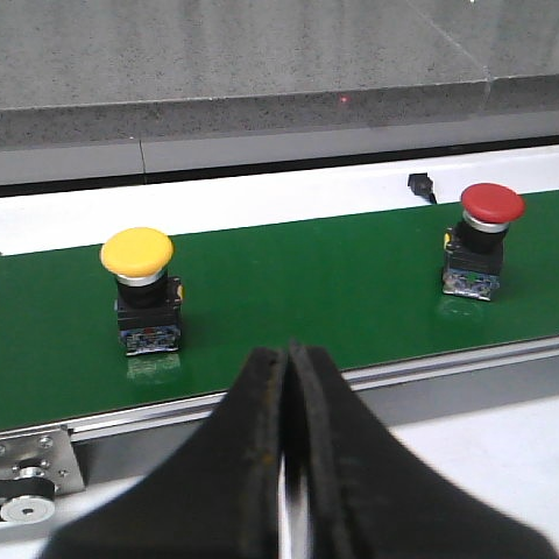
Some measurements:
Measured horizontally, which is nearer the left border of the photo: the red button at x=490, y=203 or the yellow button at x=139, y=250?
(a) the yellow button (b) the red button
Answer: a
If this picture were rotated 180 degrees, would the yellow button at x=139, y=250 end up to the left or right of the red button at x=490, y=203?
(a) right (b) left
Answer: a
